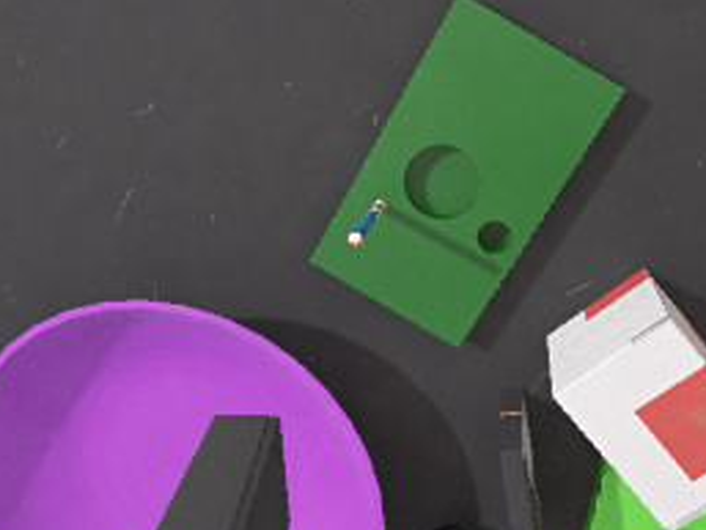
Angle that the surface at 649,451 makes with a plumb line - 90°
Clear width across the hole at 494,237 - 14 millimeters
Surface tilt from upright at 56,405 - 54°
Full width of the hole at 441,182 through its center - 30 millimeters
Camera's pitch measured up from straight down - 21°
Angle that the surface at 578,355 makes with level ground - 90°
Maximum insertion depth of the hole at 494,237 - 11 millimeters
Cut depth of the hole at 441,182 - 9 millimeters
